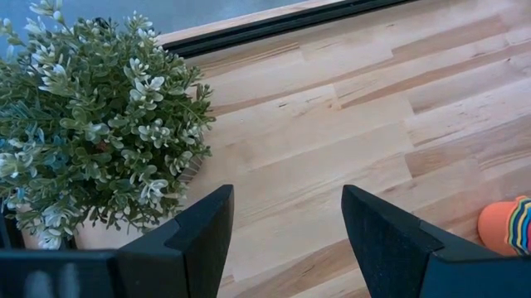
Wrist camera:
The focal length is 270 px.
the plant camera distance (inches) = 6.5
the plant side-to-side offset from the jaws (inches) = left: 4.4
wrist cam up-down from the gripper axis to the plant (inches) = up: 0.6
